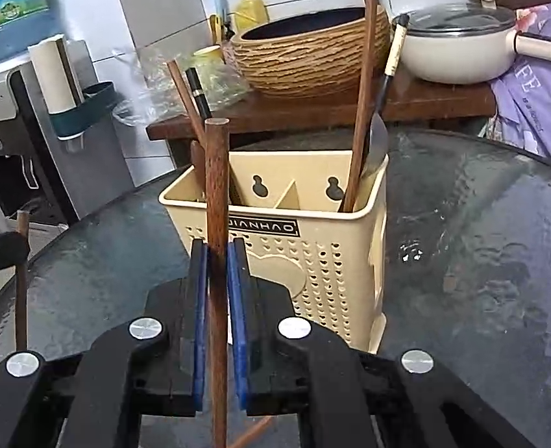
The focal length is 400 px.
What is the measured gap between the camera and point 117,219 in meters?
0.57

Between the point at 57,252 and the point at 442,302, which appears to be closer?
the point at 442,302

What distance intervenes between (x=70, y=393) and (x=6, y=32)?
99.4 centimetres

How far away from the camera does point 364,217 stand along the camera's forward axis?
206 mm

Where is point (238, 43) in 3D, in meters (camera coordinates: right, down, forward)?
(-0.075, -0.395, 0.811)

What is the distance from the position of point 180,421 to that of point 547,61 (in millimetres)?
780

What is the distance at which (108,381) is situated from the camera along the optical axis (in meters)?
0.07

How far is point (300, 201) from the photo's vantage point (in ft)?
0.98

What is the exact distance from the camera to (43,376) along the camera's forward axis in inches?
2.56

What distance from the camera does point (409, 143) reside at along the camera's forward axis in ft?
1.91

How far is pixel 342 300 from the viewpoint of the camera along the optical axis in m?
0.25

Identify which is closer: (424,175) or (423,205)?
(423,205)

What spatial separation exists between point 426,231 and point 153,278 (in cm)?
30.9

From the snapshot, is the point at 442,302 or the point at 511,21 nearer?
the point at 442,302

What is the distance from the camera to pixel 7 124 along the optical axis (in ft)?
2.49

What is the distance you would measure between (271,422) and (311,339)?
0.754 feet

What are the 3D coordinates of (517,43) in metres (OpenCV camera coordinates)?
(0.468, -0.300, 0.591)

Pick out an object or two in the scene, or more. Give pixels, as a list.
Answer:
- round glass table (540, 247)
